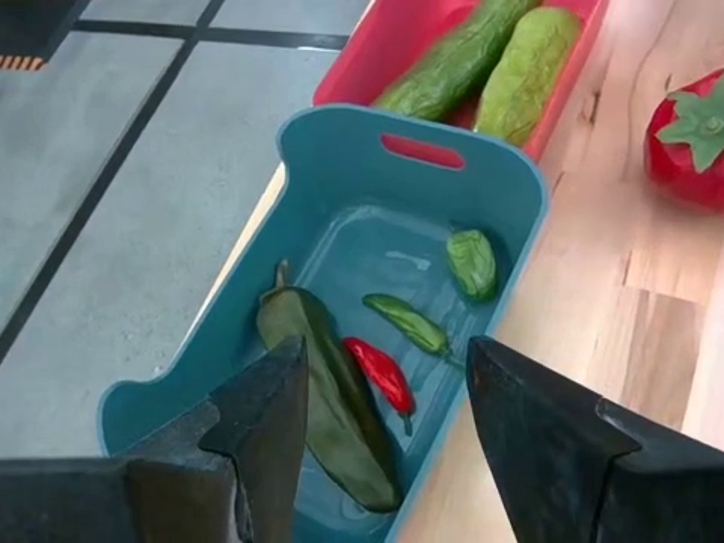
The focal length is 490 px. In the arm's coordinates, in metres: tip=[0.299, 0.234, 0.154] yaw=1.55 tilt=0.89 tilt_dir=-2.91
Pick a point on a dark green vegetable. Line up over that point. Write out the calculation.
Dark green vegetable: at (349, 444)
Going straight down, the gripper lands at: (435, 431)
Error right in the picture ≈ -0.045 m
Error up in the picture ≈ 0.006 m (measured parallel to the ground, though from here the point appears below the landing spot)
Picture right, in the arm's axes = (cos(yaw), sin(yaw)) = (cos(1.55), sin(1.55)) = (0.021, 1.000)
Picture up, in the arm's axes = (-sin(yaw), cos(yaw)) = (-1.000, 0.021)
Move = error right * picture right + error up * picture up = -0.045 * (0.021, 1.000) + 0.006 * (-1.000, 0.021) = (-0.007, -0.045) m
Target = tip + move = (0.299, 0.234) + (-0.007, -0.045) = (0.292, 0.189) m
Distance to move = sqrt((-0.007)^2 + (-0.045)^2) = 0.046 m
Lined up before the move (within 0.02 m)? 0.046 >= 0.02, so no
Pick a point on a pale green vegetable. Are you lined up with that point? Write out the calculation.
Pale green vegetable: at (466, 246)
Going straight down, the gripper lands at: (435, 431)
Error right in the picture ≈ 0.020 m
Error up in the picture ≈ 0.103 m
Picture right, in the arm's axes = (cos(yaw), sin(yaw)) = (cos(1.55), sin(1.55)) = (0.021, 1.000)
Picture up, in the arm's axes = (-sin(yaw), cos(yaw)) = (-1.000, 0.021)
Move = error right * picture right + error up * picture up = 0.020 * (0.021, 1.000) + 0.103 * (-1.000, 0.021) = (-0.103, 0.022) m
Target = tip + move = (0.299, 0.234) + (-0.103, 0.022) = (0.196, 0.256) m
Distance to move = sqrt((-0.103)^2 + 0.022^2) = 0.105 m
Lined up (within 0.02 m)? 0.105 >= 0.02, so no
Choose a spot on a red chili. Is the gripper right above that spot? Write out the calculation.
Red chili: at (376, 362)
Going straight down, the gripper lands at: (435, 431)
Error right in the picture ≈ -0.036 m
Error up in the picture ≈ 0.050 m
Picture right, in the arm's axes = (cos(yaw), sin(yaw)) = (cos(1.55), sin(1.55)) = (0.021, 1.000)
Picture up, in the arm's axes = (-sin(yaw), cos(yaw)) = (-1.000, 0.021)
Move = error right * picture right + error up * picture up = -0.036 * (0.021, 1.000) + 0.050 * (-1.000, 0.021) = (-0.051, -0.035) m
Target = tip + move = (0.299, 0.234) + (-0.051, -0.035) = (0.248, 0.199) m
Distance to move = sqrt((-0.051)^2 + (-0.035)^2) = 0.062 m
Lined up (within 0.02 m)? 0.062 >= 0.02, so no
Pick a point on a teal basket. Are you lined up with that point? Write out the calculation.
Teal basket: at (373, 204)
Going straight down, the gripper lands at: (435, 431)
Error right in the picture ≈ -0.033 m
Error up in the picture ≈ 0.150 m
Picture right, in the arm's axes = (cos(yaw), sin(yaw)) = (cos(1.55), sin(1.55)) = (0.021, 1.000)
Picture up, in the arm's axes = (-sin(yaw), cos(yaw)) = (-1.000, 0.021)
Move = error right * picture right + error up * picture up = -0.033 * (0.021, 1.000) + 0.150 * (-1.000, 0.021) = (-0.151, -0.030) m
Target = tip + move = (0.299, 0.234) + (-0.151, -0.030) = (0.148, 0.204) m
Distance to move = sqrt((-0.151)^2 + (-0.030)^2) = 0.154 m
Lined up (within 0.02 m)? 0.154 >= 0.02, so no
